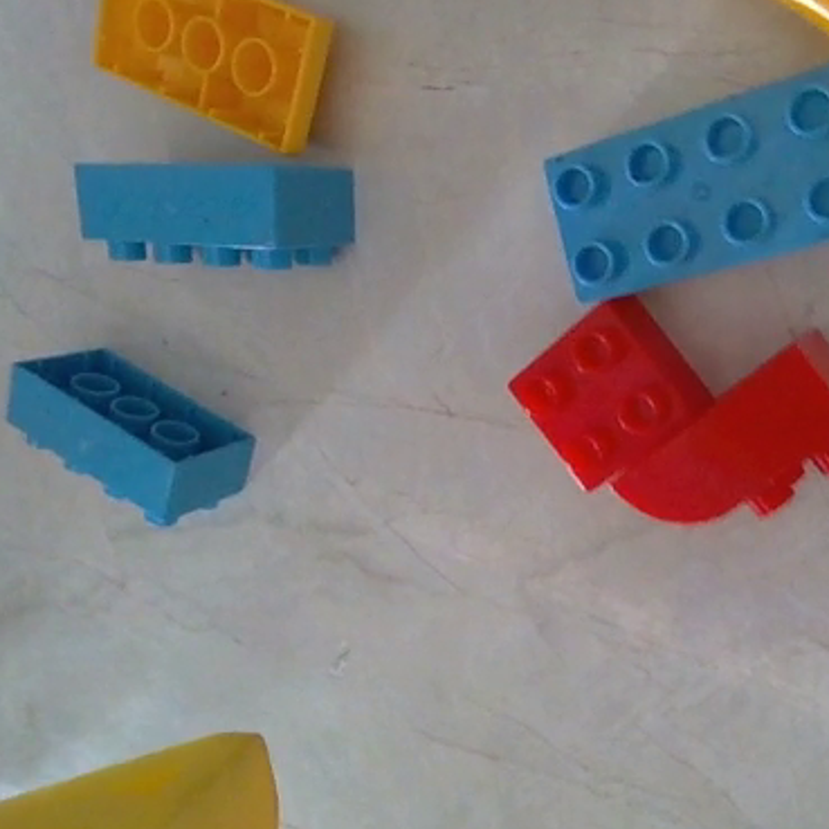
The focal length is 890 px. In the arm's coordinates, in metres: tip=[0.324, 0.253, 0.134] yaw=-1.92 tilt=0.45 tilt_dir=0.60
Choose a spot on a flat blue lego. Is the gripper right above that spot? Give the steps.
Flat blue lego: pixel (715, 176)
Going straight down, the gripper lands at: (724, 530)
Offset right in the image ≈ -0.005 m
Offset up in the image ≈ 0.069 m
Image right, in the arm's axes = (cos(yaw), sin(yaw)) = (cos(-1.92), sin(-1.92)) = (-0.342, -0.940)
Image up, in the arm's axes = (-sin(yaw), cos(yaw)) = (0.940, -0.342)
Move = offset right × image right + offset up × image up = -0.005 × (-0.342, -0.940) + 0.069 × (0.940, -0.342) = (0.067, -0.019) m
Target = tip + move = (0.324, 0.253) + (0.067, -0.019) = (0.391, 0.234) m
Distance to move = √(0.067² + (-0.019)²) = 0.070 m
Lined up (within 0.02 m)? 0.070 ≥ 0.02, so no
